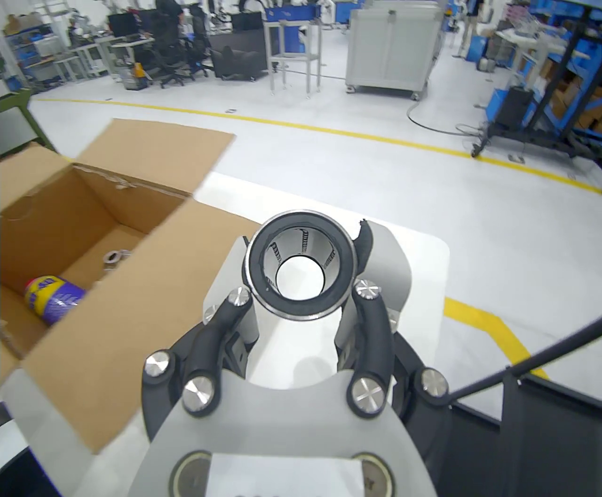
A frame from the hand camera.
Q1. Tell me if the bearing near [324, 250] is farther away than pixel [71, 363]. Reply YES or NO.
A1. NO.

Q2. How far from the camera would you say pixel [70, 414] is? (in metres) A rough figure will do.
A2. 0.15 metres.

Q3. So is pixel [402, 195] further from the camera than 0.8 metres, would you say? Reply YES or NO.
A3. YES.

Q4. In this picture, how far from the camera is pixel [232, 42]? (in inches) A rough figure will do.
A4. 126 inches.

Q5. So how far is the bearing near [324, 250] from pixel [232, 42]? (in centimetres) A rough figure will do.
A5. 438 centimetres.

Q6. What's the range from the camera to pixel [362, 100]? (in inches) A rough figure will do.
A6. 105 inches.

